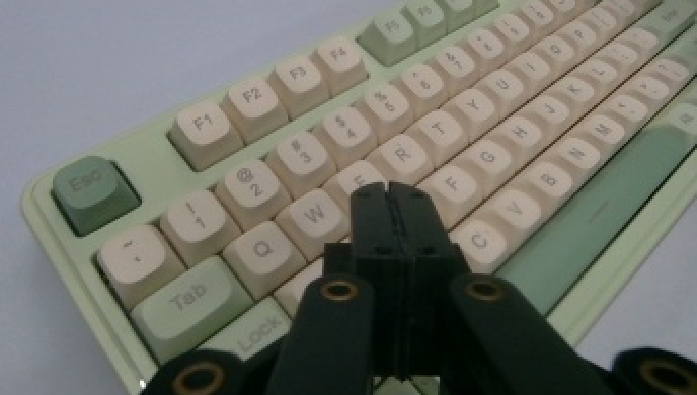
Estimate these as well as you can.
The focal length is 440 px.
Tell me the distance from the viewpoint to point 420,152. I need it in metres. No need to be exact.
0.15 m.
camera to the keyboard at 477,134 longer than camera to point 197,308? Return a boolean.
True
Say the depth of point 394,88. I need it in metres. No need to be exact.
0.16 m.
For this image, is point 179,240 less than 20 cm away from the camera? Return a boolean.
True
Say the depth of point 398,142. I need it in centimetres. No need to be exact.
15 cm.
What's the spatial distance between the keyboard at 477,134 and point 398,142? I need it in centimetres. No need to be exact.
3 cm.
